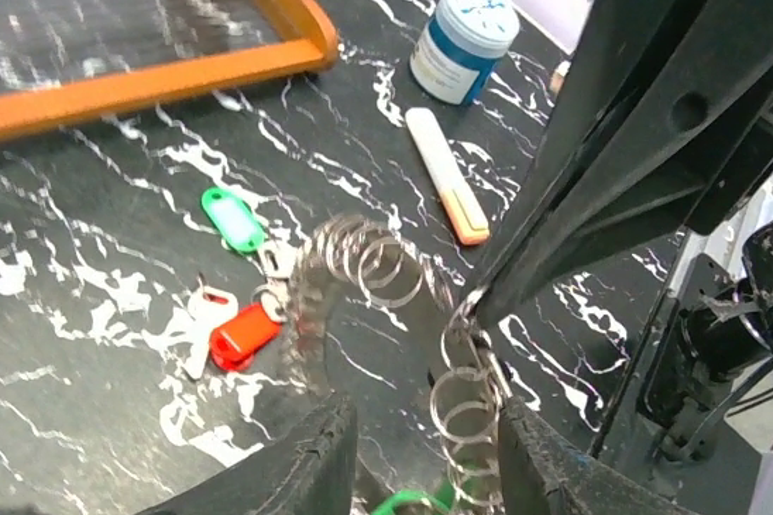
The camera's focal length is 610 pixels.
The gripper lines up with the blue-white jar at (473, 30) by moving to the right.
The red-headed key at (248, 330) is, relative to the gripper in this image, on the left.
The way the red-headed key at (248, 330) must go, vertically in the frame, to land at the blue-white jar at (473, 30) is up.
To place the blue-white jar at (473, 30) at the green key at (232, 215), the robot would have to move it horizontally to the left in the image.
